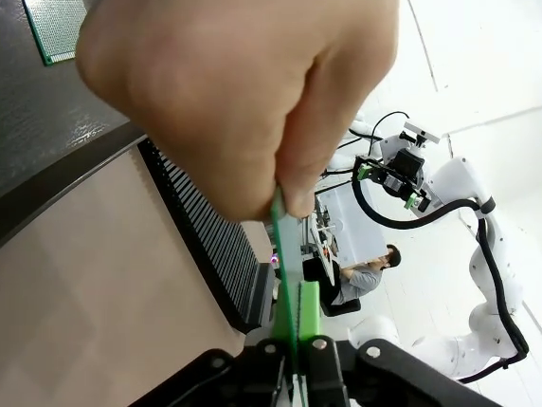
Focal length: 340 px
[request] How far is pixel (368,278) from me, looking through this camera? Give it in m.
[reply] Approx. 3.046m
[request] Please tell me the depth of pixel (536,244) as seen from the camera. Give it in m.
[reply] Approx. 3.335m
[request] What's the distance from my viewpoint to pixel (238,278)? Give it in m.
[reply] Approx. 0.566m
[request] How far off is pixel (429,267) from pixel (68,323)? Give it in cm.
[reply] Approx. 424.6cm
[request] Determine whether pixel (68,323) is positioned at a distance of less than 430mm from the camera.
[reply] Yep
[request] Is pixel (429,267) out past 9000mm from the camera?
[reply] Nope
